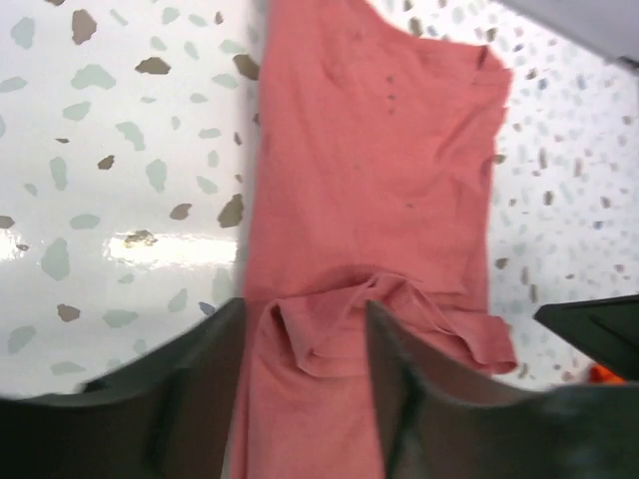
true distance the point at x=192, y=453 to the point at x=382, y=34 ... 34.0 cm.
the point at x=214, y=317 or the point at x=456, y=386 nearer camera ... The point at x=456, y=386.
the point at x=413, y=376 depth value ... 7.7 cm.
the point at x=572, y=314 camera distance ... 27.2 cm.
the point at x=192, y=453 depth estimate ... 8.3 cm.
closest to lens, the point at x=86, y=210 or the point at x=382, y=34 ... The point at x=86, y=210.
